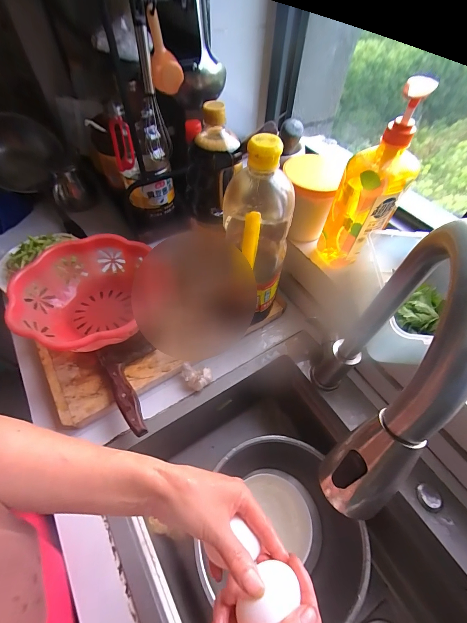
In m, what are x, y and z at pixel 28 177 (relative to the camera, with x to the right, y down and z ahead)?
(-0.568, -0.369, 0.774)

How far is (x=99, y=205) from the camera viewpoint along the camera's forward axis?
80.4 cm

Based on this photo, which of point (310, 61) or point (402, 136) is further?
point (310, 61)

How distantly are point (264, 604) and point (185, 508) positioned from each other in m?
0.093

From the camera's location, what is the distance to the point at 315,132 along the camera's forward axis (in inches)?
37.33

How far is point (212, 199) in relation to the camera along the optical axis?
56.7 centimetres

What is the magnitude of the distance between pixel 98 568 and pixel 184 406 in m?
0.231

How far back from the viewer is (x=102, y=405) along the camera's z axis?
17.83 inches

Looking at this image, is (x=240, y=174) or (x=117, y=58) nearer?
(x=240, y=174)

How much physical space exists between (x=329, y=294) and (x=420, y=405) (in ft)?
1.793

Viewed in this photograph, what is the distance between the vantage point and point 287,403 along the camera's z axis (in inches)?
28.57

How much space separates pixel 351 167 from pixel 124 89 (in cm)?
46.5

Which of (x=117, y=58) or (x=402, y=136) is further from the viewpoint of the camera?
(x=117, y=58)

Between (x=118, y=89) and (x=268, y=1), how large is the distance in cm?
41.7

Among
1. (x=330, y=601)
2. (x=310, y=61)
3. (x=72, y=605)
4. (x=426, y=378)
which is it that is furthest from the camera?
(x=310, y=61)

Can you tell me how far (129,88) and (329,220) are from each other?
45.7cm

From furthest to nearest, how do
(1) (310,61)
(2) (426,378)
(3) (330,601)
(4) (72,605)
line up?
(1) (310,61)
(3) (330,601)
(4) (72,605)
(2) (426,378)

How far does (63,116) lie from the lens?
2.461 feet

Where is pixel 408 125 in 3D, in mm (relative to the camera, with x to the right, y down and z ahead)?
(237, -252, 386)

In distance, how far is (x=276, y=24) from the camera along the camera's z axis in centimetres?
66.9

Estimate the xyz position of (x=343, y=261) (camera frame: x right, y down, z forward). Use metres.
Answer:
(0.209, -0.094, 0.535)

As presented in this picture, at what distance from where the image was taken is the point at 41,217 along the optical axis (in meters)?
0.787

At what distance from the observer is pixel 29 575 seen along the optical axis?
23.1 centimetres
